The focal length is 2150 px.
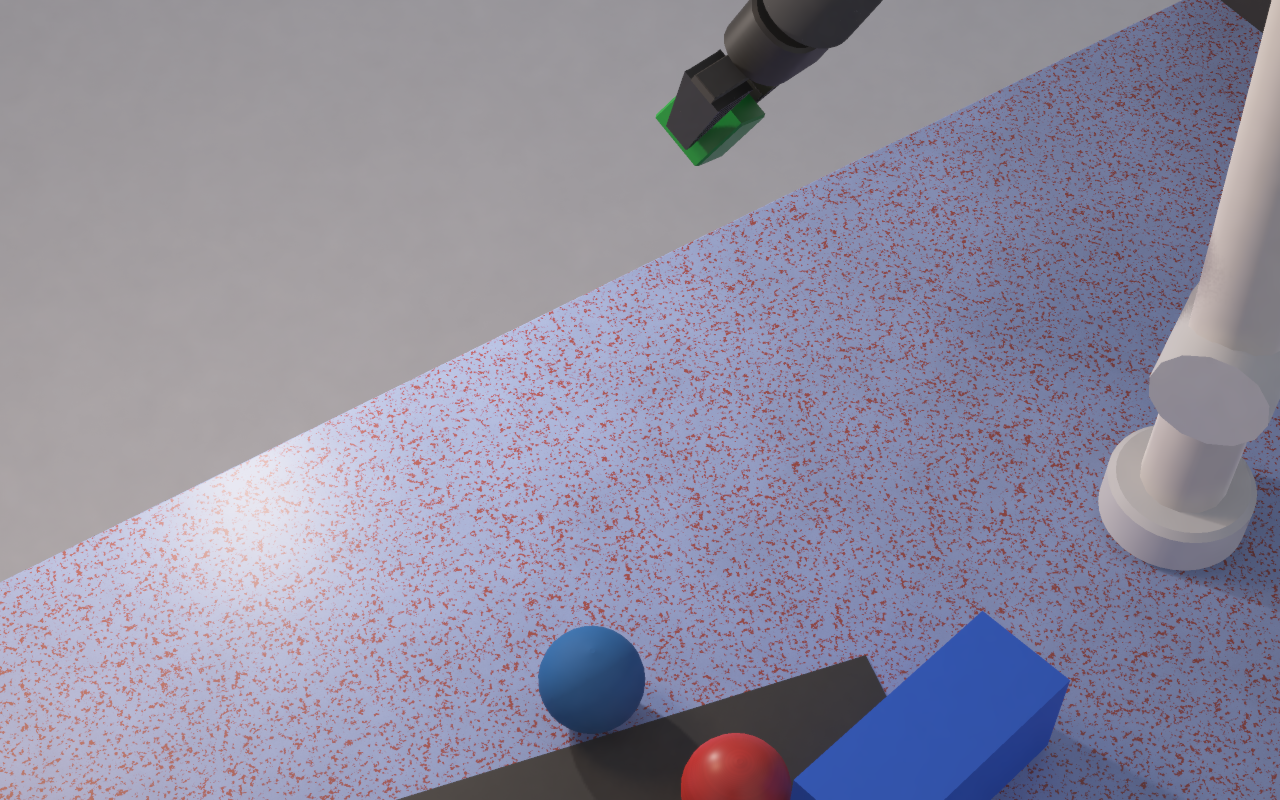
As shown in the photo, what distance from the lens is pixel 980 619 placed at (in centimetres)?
112.7

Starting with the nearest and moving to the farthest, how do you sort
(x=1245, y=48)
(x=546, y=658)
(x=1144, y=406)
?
(x=546, y=658), (x=1144, y=406), (x=1245, y=48)

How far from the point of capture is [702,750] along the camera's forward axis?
1094 millimetres

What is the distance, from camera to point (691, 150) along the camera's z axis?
1.199 metres

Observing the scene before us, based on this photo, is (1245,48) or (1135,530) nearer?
(1135,530)

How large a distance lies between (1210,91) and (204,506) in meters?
0.743

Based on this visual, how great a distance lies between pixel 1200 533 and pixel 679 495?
0.295 metres

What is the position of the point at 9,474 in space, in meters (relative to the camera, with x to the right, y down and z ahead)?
(-0.587, 0.069, 2.006)

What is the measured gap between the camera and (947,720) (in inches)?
42.83

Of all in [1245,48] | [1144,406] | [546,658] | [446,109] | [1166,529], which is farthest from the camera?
[446,109]

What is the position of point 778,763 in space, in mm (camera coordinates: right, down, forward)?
(70, 184, 1090)

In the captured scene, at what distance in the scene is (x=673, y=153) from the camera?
2.301m

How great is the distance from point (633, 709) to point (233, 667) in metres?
0.223

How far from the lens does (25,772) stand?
1.129 meters

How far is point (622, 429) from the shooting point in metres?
1.285

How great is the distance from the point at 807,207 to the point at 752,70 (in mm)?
294

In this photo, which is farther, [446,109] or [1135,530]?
[446,109]

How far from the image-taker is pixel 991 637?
1.120 m

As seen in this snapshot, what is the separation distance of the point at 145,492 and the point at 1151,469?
108.5cm

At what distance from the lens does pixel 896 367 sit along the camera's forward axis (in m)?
1.322

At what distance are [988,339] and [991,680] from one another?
29.9 cm

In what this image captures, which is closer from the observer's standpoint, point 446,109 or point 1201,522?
point 1201,522

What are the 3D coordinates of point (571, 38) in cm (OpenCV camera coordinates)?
(-7.7, -40.5, 241.2)
